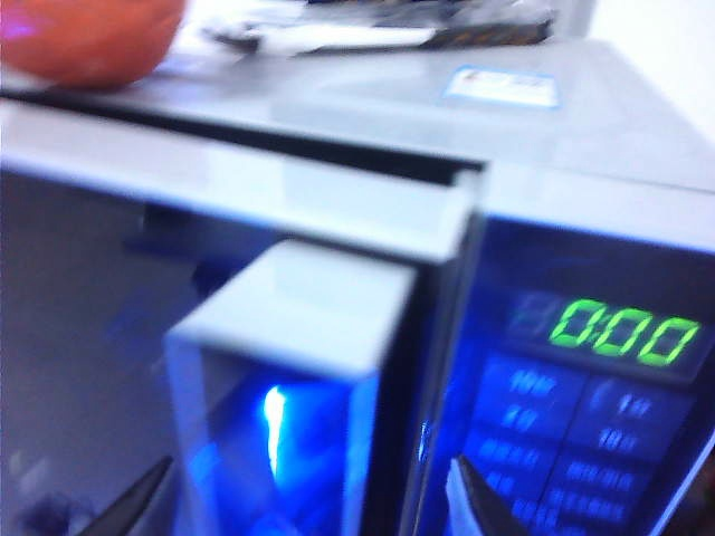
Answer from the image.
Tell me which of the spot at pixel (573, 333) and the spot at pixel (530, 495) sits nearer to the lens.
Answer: The spot at pixel (573, 333)
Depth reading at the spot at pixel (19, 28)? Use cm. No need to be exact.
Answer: 14 cm
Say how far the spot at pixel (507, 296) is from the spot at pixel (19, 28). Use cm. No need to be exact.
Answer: 15 cm
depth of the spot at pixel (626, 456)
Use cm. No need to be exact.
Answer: 15 cm
